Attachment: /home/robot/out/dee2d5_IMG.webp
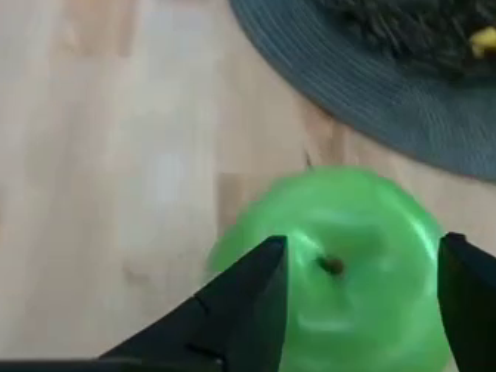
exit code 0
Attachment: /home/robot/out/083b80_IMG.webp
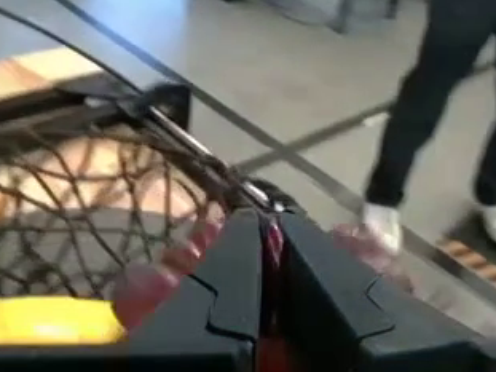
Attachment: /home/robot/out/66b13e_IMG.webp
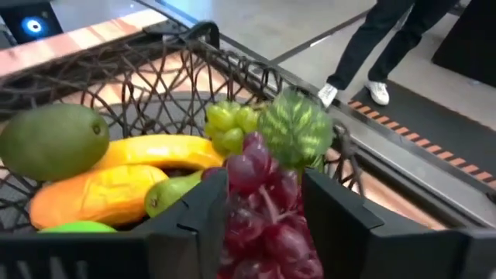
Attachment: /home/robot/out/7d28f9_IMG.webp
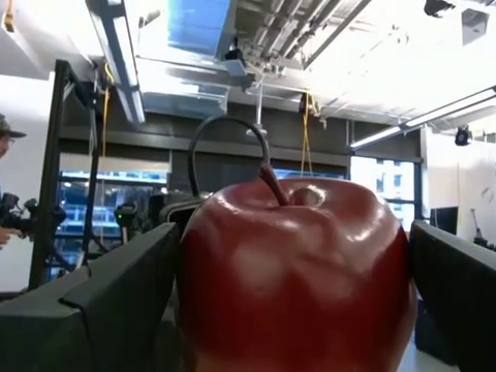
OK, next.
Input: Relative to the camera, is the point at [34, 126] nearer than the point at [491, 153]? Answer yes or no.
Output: yes
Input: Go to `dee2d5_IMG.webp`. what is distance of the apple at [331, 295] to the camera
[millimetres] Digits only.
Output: 128
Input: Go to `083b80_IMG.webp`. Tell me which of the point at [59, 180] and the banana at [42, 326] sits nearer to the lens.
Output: banana at [42, 326]
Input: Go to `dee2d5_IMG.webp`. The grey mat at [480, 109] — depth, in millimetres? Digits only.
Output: 253
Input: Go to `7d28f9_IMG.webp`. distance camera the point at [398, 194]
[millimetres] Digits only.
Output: 4881
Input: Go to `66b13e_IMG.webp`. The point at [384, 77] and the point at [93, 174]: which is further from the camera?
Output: point at [384, 77]
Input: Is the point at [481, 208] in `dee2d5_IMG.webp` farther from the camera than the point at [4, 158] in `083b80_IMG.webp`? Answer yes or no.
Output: no
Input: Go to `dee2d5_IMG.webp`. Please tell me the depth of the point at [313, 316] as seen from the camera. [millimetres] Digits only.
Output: 125
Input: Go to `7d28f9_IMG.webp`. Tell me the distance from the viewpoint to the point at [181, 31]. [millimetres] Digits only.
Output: 2656
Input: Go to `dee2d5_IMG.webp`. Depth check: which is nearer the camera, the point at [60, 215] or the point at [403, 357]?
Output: point at [403, 357]
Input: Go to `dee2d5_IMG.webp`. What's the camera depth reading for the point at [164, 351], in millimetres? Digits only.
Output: 63
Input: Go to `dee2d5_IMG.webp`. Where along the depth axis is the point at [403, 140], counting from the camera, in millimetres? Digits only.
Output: 241
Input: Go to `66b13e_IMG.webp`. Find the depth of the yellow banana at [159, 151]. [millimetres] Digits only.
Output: 237
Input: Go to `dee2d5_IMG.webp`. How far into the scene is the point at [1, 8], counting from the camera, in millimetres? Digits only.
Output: 300
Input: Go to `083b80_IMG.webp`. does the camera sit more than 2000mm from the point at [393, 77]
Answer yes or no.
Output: yes
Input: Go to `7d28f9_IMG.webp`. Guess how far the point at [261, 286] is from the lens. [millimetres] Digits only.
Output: 82
